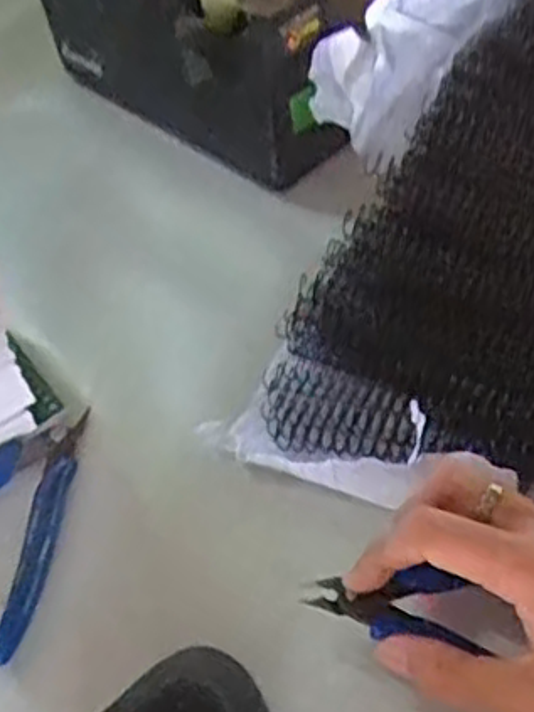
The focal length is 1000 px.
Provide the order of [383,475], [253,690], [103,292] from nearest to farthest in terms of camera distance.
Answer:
[253,690]
[383,475]
[103,292]

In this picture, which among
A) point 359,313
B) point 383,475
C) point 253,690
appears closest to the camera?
point 253,690

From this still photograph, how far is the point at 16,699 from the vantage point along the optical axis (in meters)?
0.388

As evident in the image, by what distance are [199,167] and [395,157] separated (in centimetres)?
13.9

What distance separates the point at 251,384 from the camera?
1.535 ft

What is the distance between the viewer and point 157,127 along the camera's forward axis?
0.607 m

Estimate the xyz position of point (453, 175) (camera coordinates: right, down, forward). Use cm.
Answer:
(8.9, -8.6, 47.4)

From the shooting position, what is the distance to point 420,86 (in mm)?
523

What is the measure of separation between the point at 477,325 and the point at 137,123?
0.271m

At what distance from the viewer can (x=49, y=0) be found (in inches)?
23.77

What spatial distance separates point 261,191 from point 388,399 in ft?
0.558

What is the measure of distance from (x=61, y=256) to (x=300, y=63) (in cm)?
16.3

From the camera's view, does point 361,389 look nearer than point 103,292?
Yes

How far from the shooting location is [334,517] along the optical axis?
42.1 cm

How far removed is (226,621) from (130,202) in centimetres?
25.1

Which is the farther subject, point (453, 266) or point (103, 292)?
point (103, 292)

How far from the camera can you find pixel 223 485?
0.440 meters

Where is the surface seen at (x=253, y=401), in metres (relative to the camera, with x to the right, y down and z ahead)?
(-0.006, 0.021, 0.463)

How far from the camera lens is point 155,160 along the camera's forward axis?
23.05 inches

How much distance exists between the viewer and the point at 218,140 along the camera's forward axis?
1.858 feet

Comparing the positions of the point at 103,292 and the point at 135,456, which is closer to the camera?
the point at 135,456

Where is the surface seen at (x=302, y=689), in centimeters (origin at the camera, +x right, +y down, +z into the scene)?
(1.3, 12.8, 37.8)

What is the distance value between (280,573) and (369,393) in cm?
9.1
